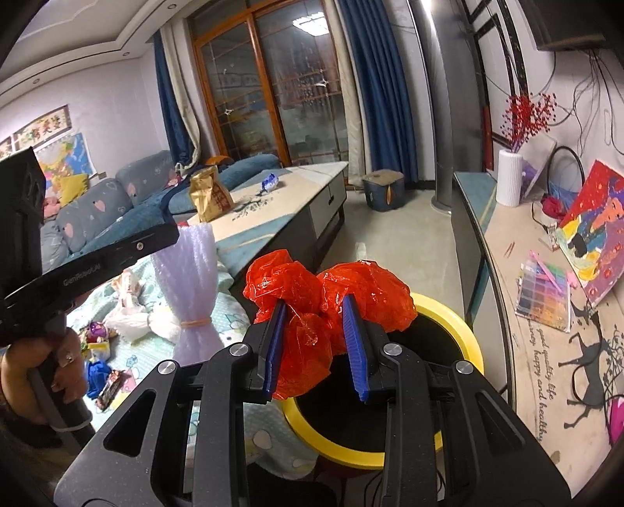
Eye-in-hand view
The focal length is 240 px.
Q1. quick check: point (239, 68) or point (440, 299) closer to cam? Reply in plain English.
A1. Point (440, 299), it seems.

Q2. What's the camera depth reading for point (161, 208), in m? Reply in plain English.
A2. The depth is 2.00 metres.

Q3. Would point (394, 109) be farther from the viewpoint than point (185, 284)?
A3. yes

